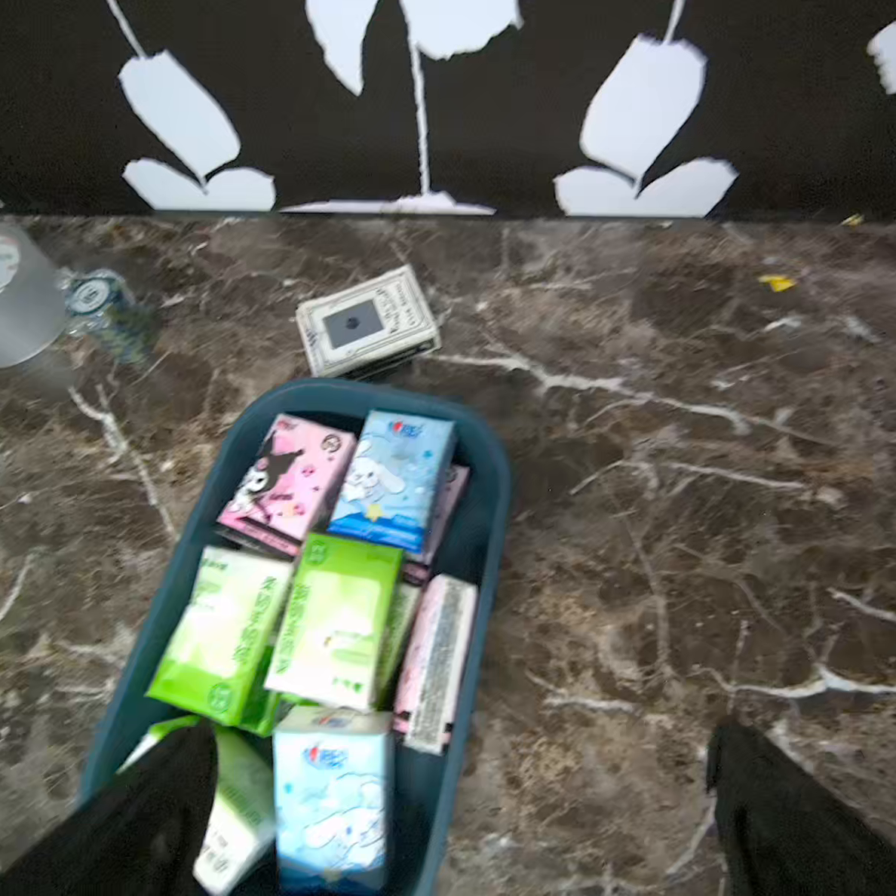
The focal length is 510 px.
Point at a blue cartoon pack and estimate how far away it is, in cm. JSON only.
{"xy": [395, 476], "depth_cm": 27.8}
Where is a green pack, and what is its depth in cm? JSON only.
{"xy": [219, 645], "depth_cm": 24.9}
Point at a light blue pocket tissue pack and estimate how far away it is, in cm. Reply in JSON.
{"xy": [329, 747], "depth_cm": 23.6}
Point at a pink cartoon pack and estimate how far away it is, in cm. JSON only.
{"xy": [279, 501], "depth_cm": 27.7}
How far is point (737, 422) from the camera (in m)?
0.35
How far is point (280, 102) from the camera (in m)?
0.40
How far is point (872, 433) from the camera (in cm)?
33.6
